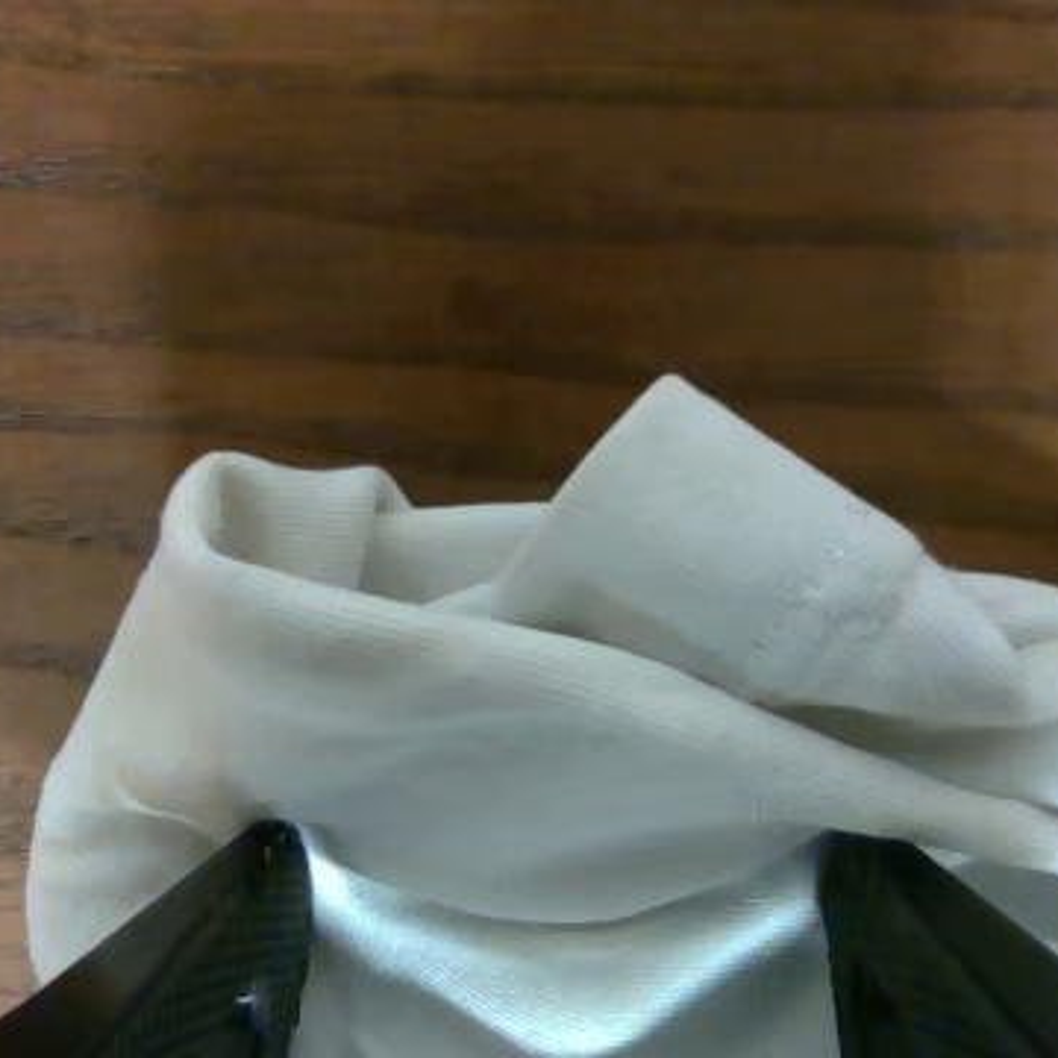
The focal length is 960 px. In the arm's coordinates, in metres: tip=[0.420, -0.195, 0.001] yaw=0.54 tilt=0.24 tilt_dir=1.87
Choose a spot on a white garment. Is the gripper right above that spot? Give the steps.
White garment: at (568, 700)
Where the gripper would land: (536, 869)
Gap right in the picture ≈ 0.002 m
Gap up in the picture ≈ 0.023 m
Picture right, in the arm's axes = (cos(yaw), sin(yaw)) = (cos(0.54), sin(0.54)) = (0.858, 0.514)
Picture up, in the arm's axes = (-sin(yaw), cos(yaw)) = (-0.514, 0.858)
Move = gap right · picture right + gap up · picture up = 0.002 · (0.858, 0.514) + 0.023 · (-0.514, 0.858) = (-0.010, 0.021) m
Goal = tip + move = (0.420, -0.195) + (-0.010, 0.021) = (0.410, -0.174) m
Length of the move = √((-0.010)² + 0.021²) = 0.023 m
Lined up (within 0.02 m)? 0.023 ≥ 0.02, so no
